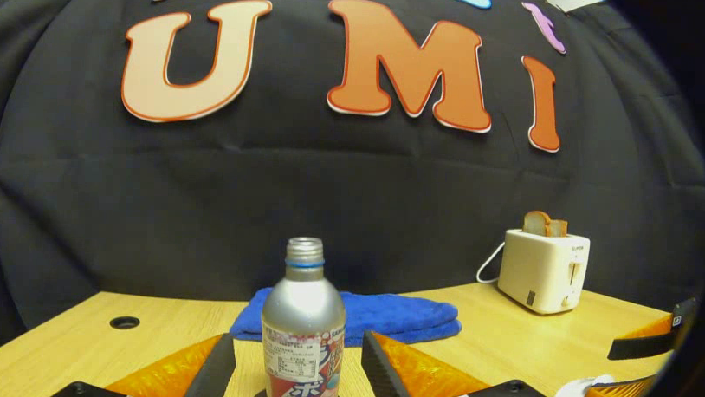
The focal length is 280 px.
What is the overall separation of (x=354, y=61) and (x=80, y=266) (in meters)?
0.673

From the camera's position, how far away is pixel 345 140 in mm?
437

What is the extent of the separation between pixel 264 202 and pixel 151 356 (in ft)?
1.019

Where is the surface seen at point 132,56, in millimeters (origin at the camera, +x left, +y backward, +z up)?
(375, -326, 319)

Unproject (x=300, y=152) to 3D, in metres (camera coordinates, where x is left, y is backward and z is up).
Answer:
(0.079, -0.420, 0.083)

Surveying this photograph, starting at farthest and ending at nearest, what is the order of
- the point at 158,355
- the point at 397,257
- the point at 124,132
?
the point at 397,257
the point at 124,132
the point at 158,355

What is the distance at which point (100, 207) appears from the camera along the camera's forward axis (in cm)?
33.2

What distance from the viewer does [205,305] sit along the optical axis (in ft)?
1.317

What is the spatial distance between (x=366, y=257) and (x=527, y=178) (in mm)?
457

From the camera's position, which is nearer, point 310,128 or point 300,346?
point 300,346

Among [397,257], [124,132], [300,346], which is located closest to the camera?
[300,346]

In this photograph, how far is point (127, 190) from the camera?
0.349m

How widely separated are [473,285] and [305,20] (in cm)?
70.9

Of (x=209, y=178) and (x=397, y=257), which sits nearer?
(x=209, y=178)

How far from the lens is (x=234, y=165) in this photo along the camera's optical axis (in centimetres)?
39.6

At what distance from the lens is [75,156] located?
0.993 ft

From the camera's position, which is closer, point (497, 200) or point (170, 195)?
point (170, 195)

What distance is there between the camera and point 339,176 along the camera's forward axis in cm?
44.4

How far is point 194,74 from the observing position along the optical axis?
0.365m

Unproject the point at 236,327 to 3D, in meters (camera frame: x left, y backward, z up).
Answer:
(0.152, -0.318, -0.202)

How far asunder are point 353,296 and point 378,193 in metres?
0.201

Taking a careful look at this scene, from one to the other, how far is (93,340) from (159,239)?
0.229 m

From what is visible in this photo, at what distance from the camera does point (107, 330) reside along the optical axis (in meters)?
0.240
